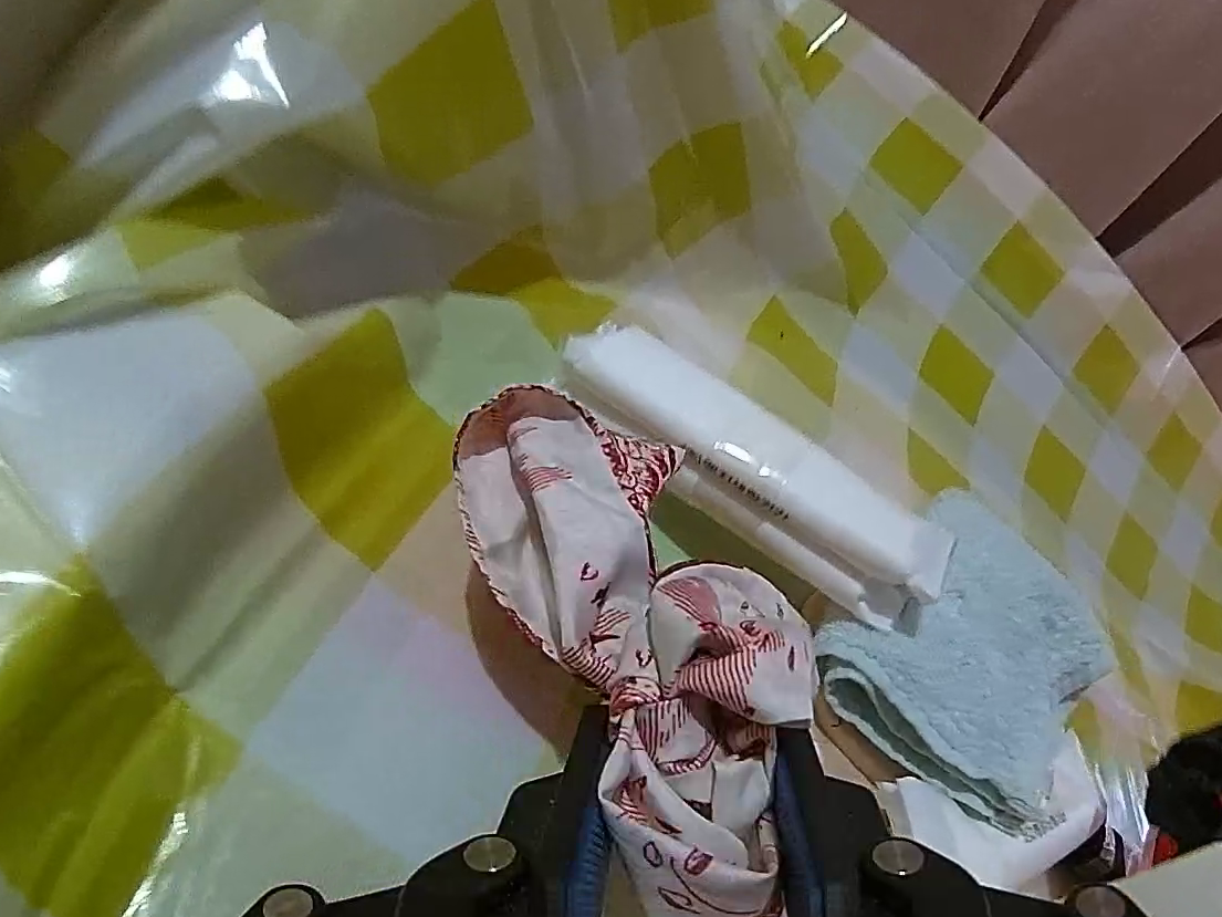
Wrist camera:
Prompt: If someone viewed this photo upside down, would the white wrapped packs look lower than the red-and-white patterned headband to them?
Response: Yes.

Prompt: If this photo were converted to a disparity image with closer points shown lighter, which would be lighter, the red-and-white patterned headband or the white wrapped packs?
Response: The red-and-white patterned headband.

